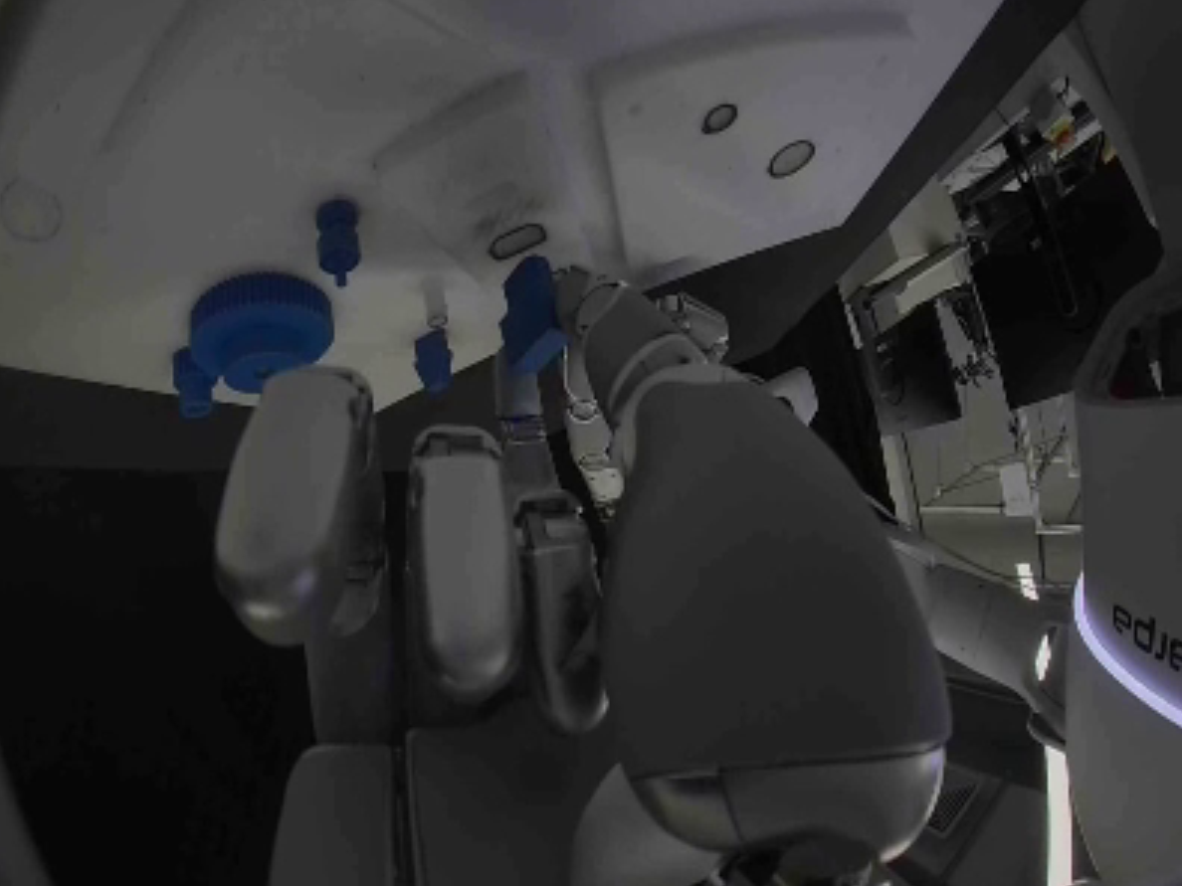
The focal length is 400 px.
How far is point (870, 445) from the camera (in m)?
1.31
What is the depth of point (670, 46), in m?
0.09
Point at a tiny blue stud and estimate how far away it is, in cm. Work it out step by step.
Pixel: (338, 252)
Edge pixels: (338, 201), (338, 284)
Apparent size = 284 - 201 = 83 px
Actual size: about 2.2 cm
Depth = focal length * actual size / apparent size = 400 * 2.2 / 83 = 10.6 cm
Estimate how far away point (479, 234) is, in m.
0.14
